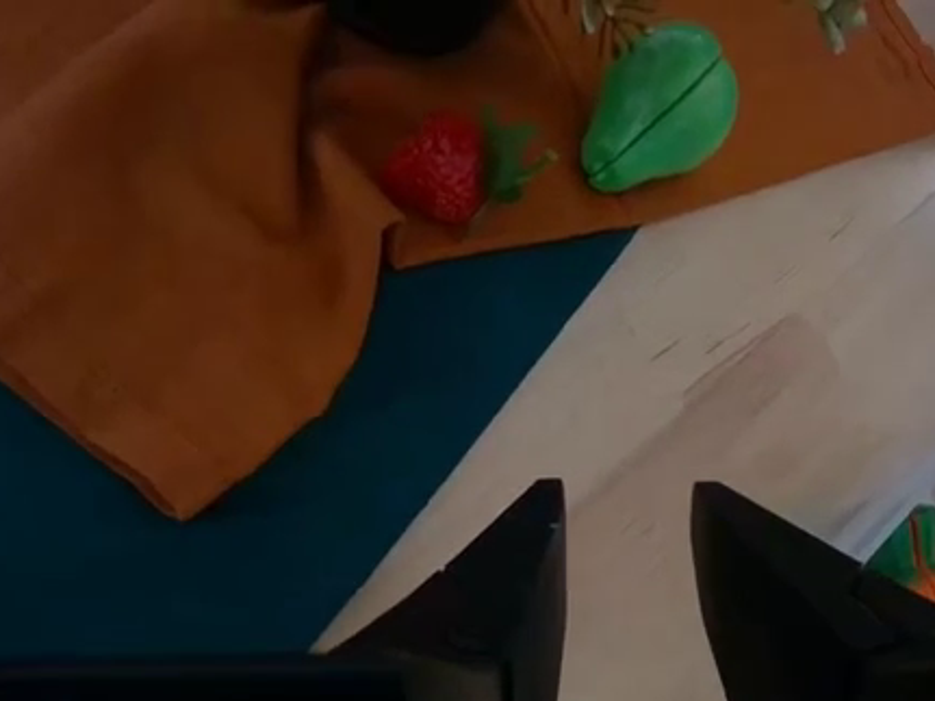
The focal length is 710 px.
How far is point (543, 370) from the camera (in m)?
0.236
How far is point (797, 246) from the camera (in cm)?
29.8
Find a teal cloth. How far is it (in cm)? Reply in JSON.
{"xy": [29, 565], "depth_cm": 16.5}
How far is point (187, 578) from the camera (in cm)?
17.7
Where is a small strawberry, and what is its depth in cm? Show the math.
Pixel: (458, 170)
Endpoints: (421, 214), (499, 126)
Apparent span = √((499 - 421)² + (214 - 126)²) = 118 px
Real span ≈ 3.6 cm
Depth = focal length × real span / apparent span = 710 × 3.6 / 118 = 21.7 cm
